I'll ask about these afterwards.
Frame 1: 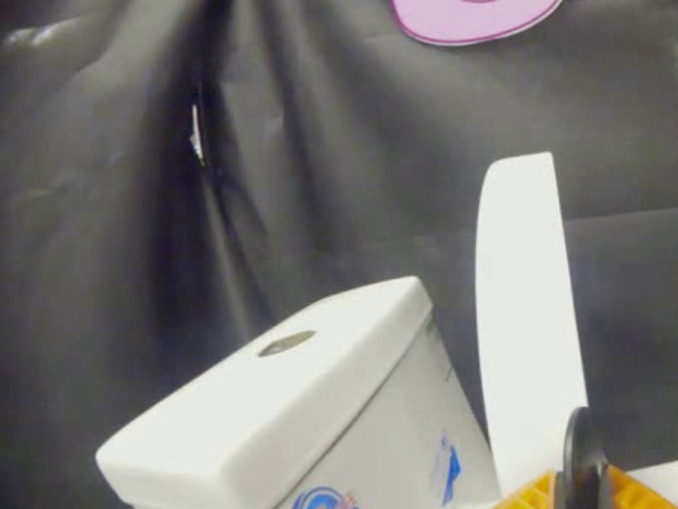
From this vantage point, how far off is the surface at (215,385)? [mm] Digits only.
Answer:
297
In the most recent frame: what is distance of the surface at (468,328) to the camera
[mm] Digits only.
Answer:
761
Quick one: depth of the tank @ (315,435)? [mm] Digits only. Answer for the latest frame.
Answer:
228
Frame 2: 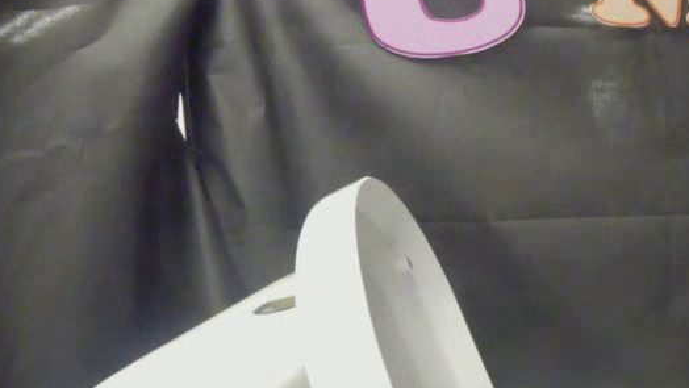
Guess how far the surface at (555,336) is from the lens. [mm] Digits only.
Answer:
644
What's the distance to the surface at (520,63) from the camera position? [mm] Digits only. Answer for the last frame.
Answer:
678
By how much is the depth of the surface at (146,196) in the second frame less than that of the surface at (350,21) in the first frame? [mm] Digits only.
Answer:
145
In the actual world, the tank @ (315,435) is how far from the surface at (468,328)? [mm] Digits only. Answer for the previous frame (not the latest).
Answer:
580
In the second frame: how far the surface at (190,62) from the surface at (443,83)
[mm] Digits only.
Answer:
461
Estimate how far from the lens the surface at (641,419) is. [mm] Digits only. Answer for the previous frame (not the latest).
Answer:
653
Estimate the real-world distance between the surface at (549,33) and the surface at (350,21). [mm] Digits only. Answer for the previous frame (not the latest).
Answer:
336
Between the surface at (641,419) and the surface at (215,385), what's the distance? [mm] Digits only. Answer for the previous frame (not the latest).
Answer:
712
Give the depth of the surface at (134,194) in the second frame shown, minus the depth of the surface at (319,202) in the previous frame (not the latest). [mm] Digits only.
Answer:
-196
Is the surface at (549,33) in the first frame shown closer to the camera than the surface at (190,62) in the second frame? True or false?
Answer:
true
